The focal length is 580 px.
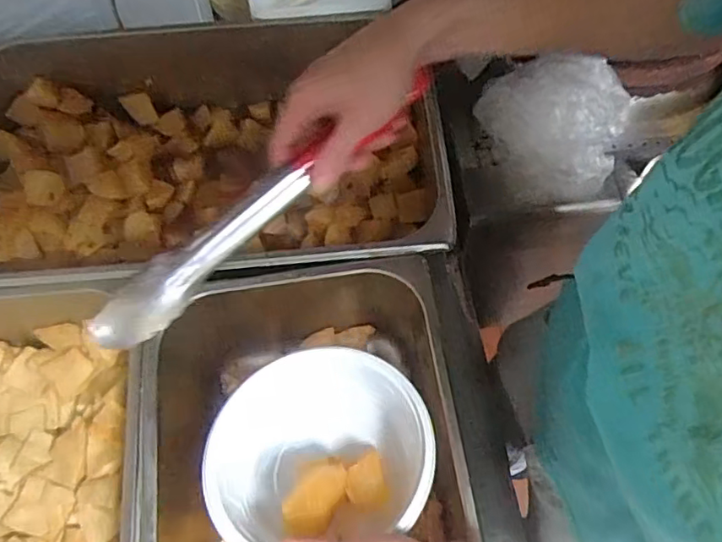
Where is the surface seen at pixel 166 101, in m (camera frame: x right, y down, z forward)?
(-0.258, -0.224, 0.778)

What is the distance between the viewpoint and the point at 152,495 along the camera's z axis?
1.517 feet

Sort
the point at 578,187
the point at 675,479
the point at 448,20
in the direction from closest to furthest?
1. the point at 675,479
2. the point at 448,20
3. the point at 578,187

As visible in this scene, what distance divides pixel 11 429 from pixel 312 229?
1.221 ft

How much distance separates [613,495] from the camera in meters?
0.395

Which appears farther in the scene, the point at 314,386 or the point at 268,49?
the point at 268,49

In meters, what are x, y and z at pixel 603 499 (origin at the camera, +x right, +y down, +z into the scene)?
(0.175, 0.165, 0.407)

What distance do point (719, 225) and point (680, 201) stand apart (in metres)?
0.030

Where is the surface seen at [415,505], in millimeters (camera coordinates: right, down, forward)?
(38, 163, 394)

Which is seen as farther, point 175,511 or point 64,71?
point 64,71

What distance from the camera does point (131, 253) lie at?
2.206 feet

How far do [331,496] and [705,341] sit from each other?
0.266 metres

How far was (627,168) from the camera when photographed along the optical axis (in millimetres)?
681

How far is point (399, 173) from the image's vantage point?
0.659m

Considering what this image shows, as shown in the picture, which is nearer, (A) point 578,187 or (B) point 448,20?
(B) point 448,20

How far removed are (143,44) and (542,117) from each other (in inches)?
18.67

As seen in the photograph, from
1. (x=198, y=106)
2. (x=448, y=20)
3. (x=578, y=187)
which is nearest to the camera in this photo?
(x=448, y=20)

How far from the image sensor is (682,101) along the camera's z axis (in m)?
0.786

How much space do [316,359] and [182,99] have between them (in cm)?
47.0

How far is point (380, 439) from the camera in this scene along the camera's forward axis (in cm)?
47.5

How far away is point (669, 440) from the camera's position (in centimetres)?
30.4

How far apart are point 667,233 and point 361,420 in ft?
0.906

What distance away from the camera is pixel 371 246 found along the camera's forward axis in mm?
546
